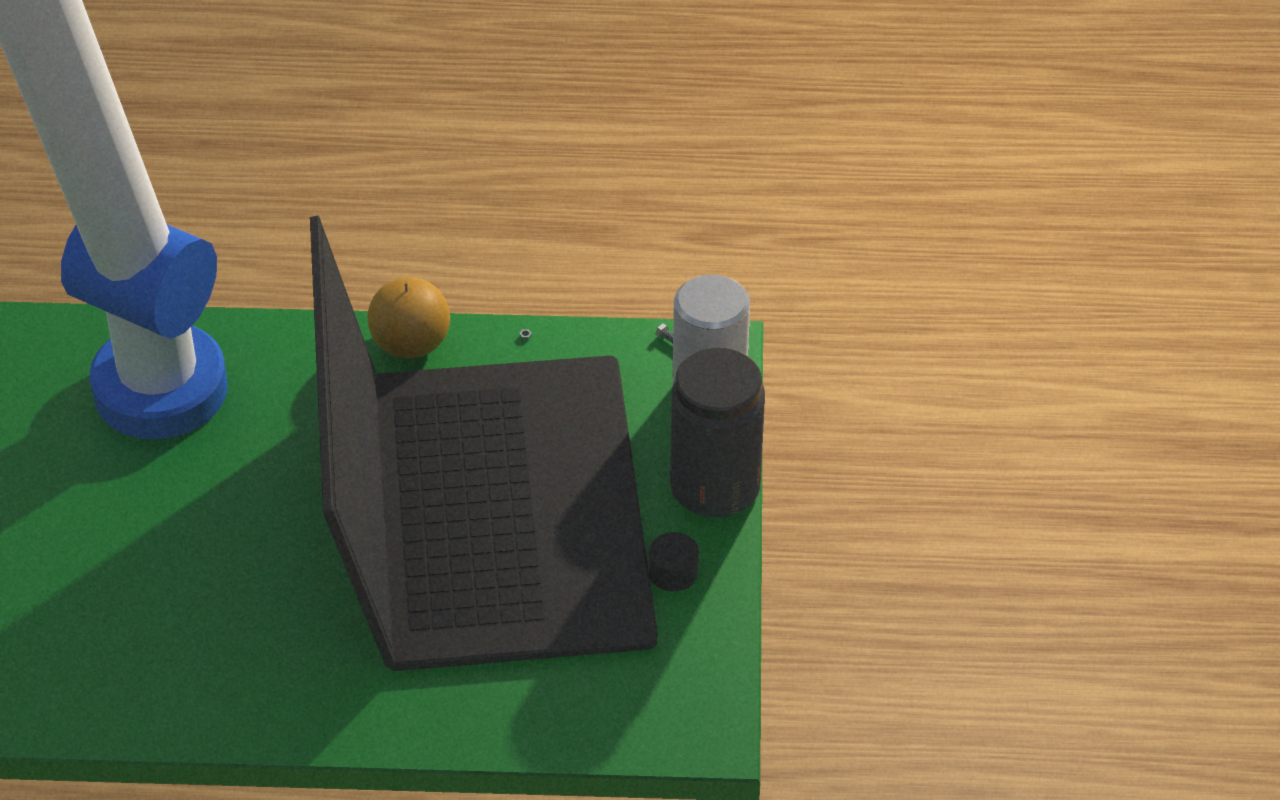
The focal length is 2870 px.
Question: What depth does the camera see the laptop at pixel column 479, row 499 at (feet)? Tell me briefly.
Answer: Close to 8.1 ft.

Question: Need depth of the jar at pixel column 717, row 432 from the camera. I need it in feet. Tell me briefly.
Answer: Roughly 7.8 ft from the viewpoint.

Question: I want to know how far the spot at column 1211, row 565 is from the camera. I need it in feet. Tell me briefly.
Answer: Estimated at 11.2 ft.

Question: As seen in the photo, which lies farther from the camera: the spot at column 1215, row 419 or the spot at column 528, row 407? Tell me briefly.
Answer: It would be the spot at column 1215, row 419.

